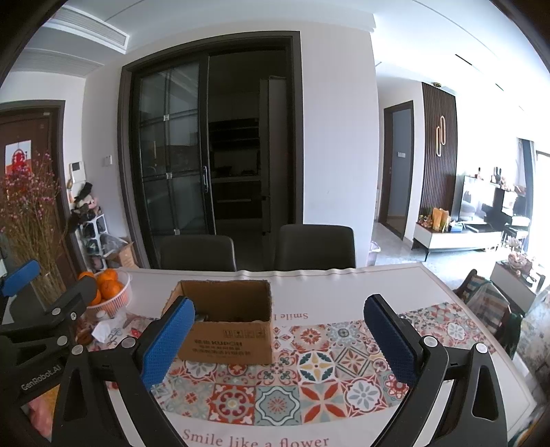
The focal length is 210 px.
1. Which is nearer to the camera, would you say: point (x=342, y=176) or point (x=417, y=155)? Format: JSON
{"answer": "point (x=342, y=176)"}
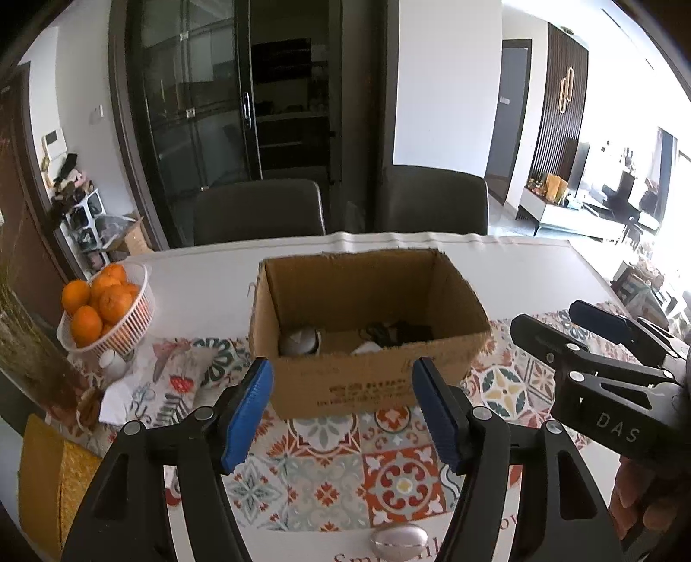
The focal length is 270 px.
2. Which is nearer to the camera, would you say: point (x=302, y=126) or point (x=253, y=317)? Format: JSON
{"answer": "point (x=253, y=317)"}
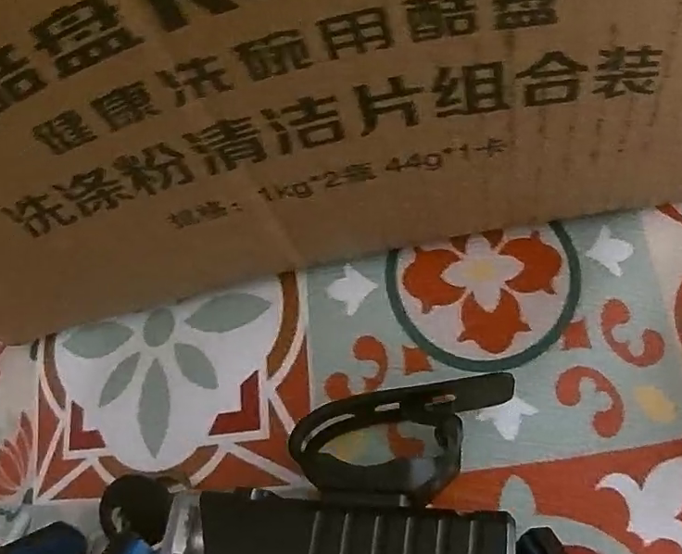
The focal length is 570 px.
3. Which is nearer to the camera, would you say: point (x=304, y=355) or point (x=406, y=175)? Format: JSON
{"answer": "point (x=406, y=175)"}
